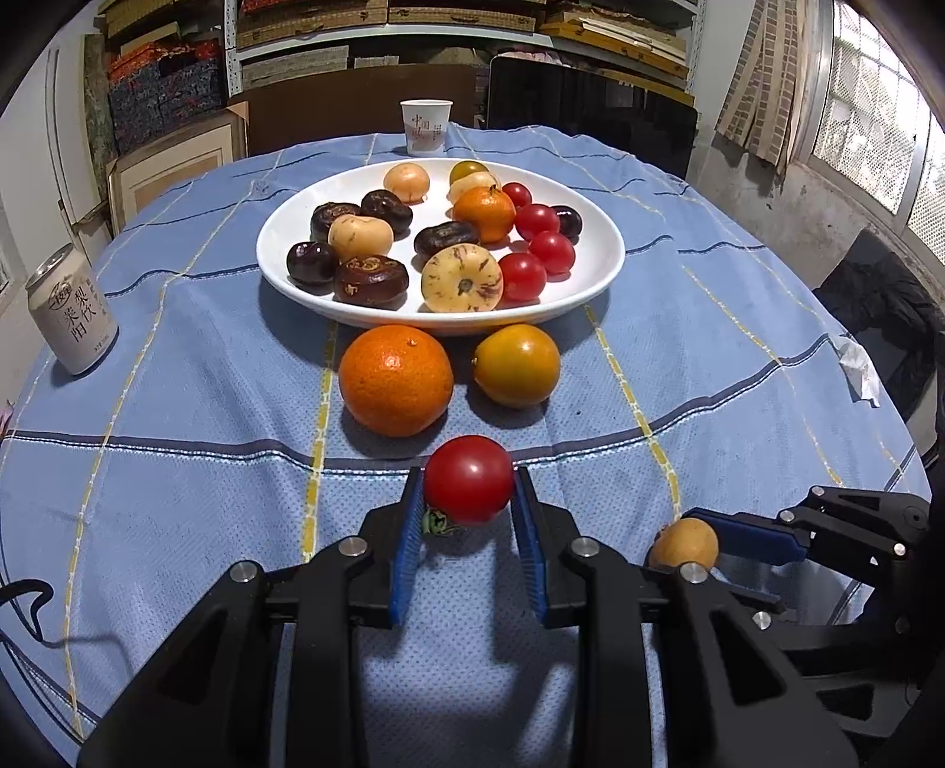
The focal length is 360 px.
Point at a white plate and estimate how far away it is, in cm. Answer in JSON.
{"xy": [598, 246], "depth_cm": 23.7}
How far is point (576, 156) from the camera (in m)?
0.496
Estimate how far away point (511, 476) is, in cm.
11.5
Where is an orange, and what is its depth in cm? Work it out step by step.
Location: (395, 374)
Edge pixels: (378, 327), (414, 434)
Size in the image = sqrt((414 - 378)^2 + (434 - 327)^2) = 113 px
Real size ≈ 4.5 cm
Depth = focal length * real size / size in the image = 360 * 4.5 / 113 = 14.3 cm
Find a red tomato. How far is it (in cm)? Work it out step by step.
Location: (467, 475)
Edge pixels: (433, 453), (505, 504)
Size in the image = sqrt((505 - 433)^2 + (504 - 453)^2) = 88 px
Real size ≈ 2.8 cm
Depth = focal length * real size / size in the image = 360 * 2.8 / 88 = 11.5 cm
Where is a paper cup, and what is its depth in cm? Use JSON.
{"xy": [424, 116], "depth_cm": 38.3}
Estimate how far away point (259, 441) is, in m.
0.141
